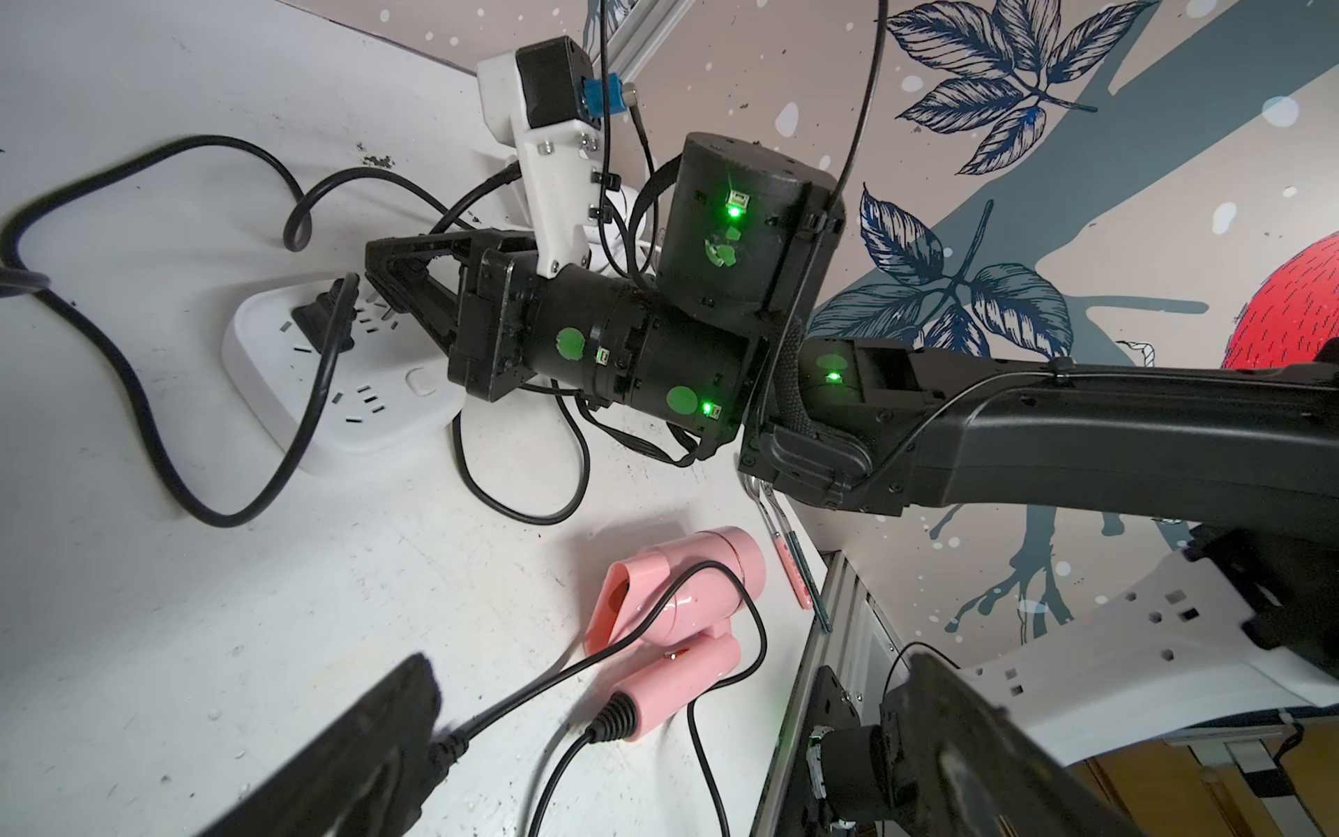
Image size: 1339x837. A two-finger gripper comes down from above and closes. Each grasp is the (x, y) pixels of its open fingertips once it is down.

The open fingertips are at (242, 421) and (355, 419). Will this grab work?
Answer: Yes

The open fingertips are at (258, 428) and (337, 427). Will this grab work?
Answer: Yes

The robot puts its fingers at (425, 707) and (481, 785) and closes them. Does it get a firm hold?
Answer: Yes

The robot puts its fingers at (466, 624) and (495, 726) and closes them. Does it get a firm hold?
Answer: No

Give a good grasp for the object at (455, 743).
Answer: [[421, 720], [471, 785]]

